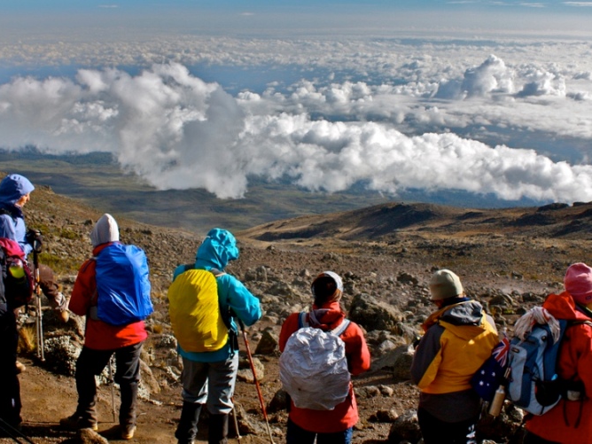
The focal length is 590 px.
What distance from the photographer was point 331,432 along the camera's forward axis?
4.82m

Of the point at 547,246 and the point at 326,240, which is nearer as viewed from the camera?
the point at 547,246

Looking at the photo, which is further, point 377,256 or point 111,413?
point 377,256

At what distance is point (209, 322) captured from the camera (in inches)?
211

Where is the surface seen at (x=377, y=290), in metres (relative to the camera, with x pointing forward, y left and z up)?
(20.35, -2.78, -2.34)

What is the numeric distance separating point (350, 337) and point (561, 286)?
22184 mm

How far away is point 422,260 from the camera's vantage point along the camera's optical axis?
3356 centimetres

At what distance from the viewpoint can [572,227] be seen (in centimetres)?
6714

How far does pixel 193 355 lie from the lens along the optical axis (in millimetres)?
5556

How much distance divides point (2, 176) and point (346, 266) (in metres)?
31.6

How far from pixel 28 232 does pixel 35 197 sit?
36386 mm

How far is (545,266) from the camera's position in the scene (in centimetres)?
3183

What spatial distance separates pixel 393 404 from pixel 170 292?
14.0 ft

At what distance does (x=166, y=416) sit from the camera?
7.17 meters

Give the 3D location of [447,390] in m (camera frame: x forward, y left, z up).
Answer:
(4.73, -1.21, -1.34)

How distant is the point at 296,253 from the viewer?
30884 millimetres

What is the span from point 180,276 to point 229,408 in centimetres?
136

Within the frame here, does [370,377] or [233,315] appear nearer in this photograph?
[233,315]

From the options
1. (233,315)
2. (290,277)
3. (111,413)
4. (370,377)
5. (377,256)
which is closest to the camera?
(233,315)

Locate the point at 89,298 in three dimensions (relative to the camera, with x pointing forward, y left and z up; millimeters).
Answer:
(5606, 1979, -729)

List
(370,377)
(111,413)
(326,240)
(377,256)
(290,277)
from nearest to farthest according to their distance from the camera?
(111,413), (370,377), (290,277), (377,256), (326,240)

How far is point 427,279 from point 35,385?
1916 centimetres

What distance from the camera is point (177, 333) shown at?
17.8 ft
